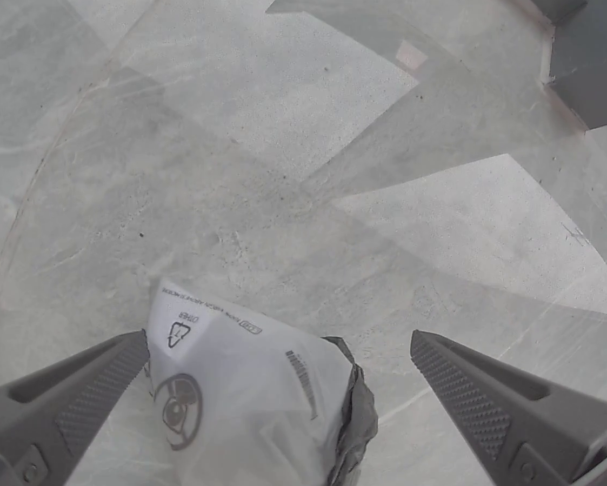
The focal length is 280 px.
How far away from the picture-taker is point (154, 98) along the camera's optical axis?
0.151 metres

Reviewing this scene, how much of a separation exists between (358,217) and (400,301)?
6.3 centimetres

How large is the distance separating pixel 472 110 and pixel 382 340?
0.593 ft

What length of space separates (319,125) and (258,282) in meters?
0.107

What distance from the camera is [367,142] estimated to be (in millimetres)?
179

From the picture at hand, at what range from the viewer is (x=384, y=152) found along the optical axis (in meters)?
0.181

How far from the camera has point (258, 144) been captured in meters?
0.167

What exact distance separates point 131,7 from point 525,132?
1.076 feet

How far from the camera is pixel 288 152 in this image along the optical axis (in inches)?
6.71

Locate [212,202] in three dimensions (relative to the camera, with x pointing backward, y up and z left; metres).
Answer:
(-0.164, 0.023, 0.055)

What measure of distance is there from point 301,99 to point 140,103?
107mm

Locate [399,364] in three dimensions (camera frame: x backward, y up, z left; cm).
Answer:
(-18.6, -8.3, -6.6)

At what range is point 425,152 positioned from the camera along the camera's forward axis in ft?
0.607

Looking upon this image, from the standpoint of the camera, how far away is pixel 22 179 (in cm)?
13.4

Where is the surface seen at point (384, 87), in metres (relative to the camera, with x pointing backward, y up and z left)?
(-0.177, 0.106, -0.059)

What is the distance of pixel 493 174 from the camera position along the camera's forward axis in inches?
7.59

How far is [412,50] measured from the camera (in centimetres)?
17.8

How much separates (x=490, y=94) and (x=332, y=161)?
14.7 centimetres
